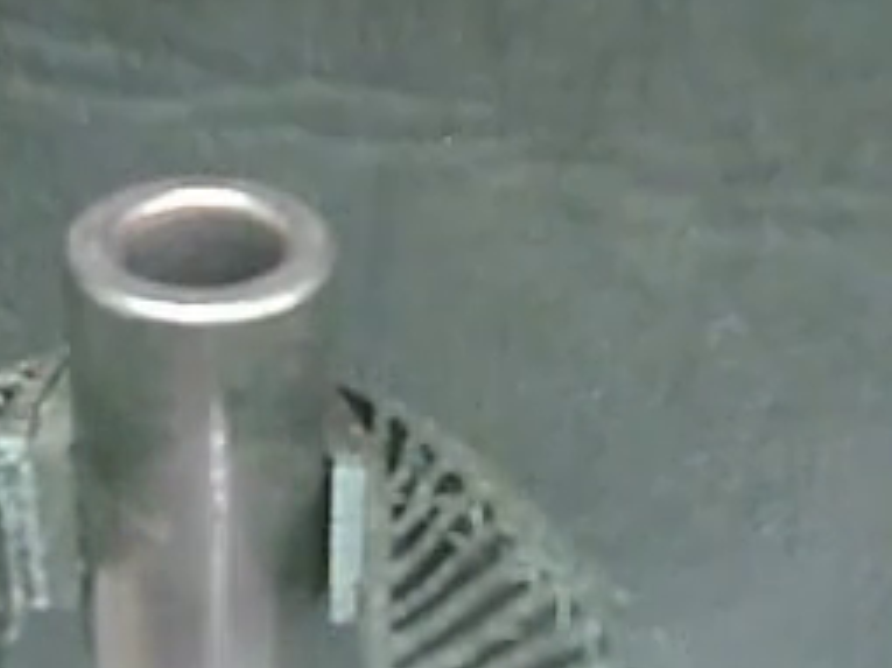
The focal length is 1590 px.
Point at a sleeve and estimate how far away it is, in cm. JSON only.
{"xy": [208, 456], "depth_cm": 11.4}
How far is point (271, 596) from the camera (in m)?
0.122
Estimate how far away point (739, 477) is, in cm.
26.6
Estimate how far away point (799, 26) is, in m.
0.256
